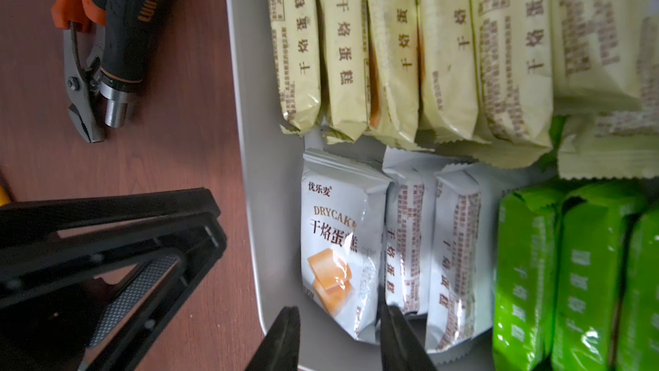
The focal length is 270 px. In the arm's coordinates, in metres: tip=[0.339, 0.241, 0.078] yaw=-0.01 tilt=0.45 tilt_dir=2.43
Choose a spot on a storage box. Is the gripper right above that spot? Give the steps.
Storage box: at (258, 202)
Where the gripper would land: (366, 284)
Offset right in the image ~ -0.049 m
Offset up in the image ~ 0.033 m
Image right, in the arm's axes = (cos(yaw), sin(yaw)) = (cos(-0.01), sin(-0.01)) = (1.000, -0.010)
Image up, in the arm's axes = (-sin(yaw), cos(yaw)) = (0.010, 1.000)
Move = offset right * image right + offset up * image up = -0.049 * (1.000, -0.010) + 0.033 * (0.010, 1.000) = (-0.049, 0.033) m
New position = tip + move = (0.339, 0.241) + (-0.049, 0.033) = (0.290, 0.274) m
Length of the move = sqrt((-0.049)**2 + 0.033**2) = 0.059 m
Lined up (within 0.02 m)? 0.059 >= 0.02, so no
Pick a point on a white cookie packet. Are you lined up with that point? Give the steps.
White cookie packet: at (341, 245)
Where the gripper would land: (366, 284)
Offset right in the image ~ -0.012 m
Offset up in the image ~ 0.014 m
Image right, in the arm's axes = (cos(yaw), sin(yaw)) = (cos(-0.01), sin(-0.01)) = (1.000, -0.010)
Image up, in the arm's axes = (-sin(yaw), cos(yaw)) = (0.010, 1.000)
Move = offset right * image right + offset up * image up = -0.012 * (1.000, -0.010) + 0.014 * (0.010, 1.000) = (-0.012, 0.014) m
New position = tip + move = (0.339, 0.241) + (-0.012, 0.014) = (0.327, 0.255) m
Length of the move = sqrt((-0.012)**2 + 0.014**2) = 0.018 m
Lined up (within 0.02 m)? 0.018 < 0.02, so yes
